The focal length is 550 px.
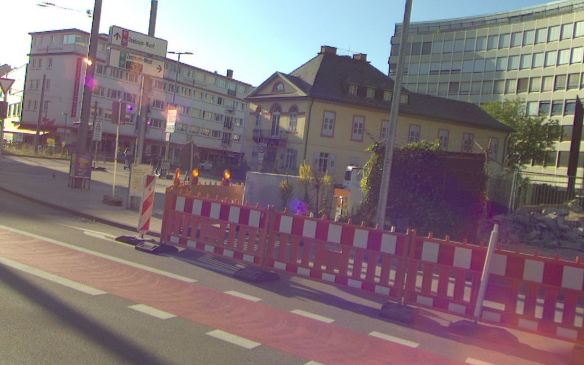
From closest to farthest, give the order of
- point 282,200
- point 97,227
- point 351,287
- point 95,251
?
point 351,287
point 95,251
point 97,227
point 282,200

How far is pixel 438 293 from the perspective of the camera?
30.6 ft

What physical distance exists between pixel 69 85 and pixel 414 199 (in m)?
63.8

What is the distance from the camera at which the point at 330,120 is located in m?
57.4

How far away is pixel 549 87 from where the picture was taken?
78349 millimetres

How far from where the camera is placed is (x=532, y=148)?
6861 centimetres

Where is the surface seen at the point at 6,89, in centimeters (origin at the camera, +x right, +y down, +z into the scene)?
(-1284, -402, 2300)

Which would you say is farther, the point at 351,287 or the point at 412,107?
the point at 412,107

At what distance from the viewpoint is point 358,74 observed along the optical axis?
207 feet

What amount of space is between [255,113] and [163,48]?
4744 centimetres

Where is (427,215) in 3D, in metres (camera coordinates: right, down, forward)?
(3.12, 0.74, 13.50)

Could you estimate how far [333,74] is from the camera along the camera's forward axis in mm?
60967

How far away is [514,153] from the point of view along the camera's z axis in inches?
2917

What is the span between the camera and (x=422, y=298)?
25.3 feet

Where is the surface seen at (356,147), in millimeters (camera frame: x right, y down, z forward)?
(6517, -3574, 59024)

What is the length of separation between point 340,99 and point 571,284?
5118 cm

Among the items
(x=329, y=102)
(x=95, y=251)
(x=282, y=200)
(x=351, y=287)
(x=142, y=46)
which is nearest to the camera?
(x=351, y=287)

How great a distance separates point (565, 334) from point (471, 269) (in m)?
1.20

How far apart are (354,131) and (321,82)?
5.98 m

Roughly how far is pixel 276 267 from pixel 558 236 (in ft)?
39.7

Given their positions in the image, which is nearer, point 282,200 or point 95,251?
point 95,251

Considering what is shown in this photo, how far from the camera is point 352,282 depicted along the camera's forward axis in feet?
26.7
